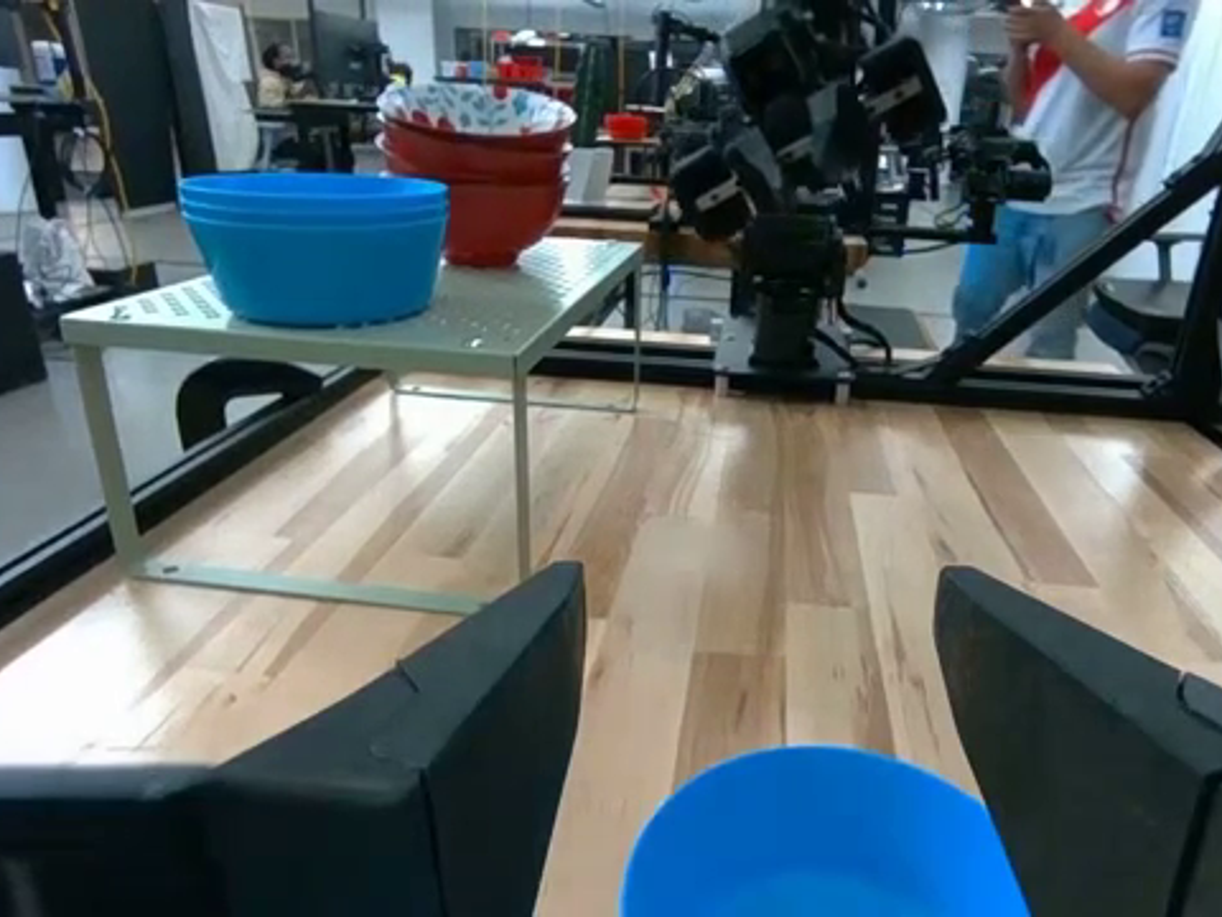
The breadth of the blue bowl at [301, 276] is about 4 centimetres.
The blue bowl at [301, 276] lies at roughly 36 centimetres from the camera.
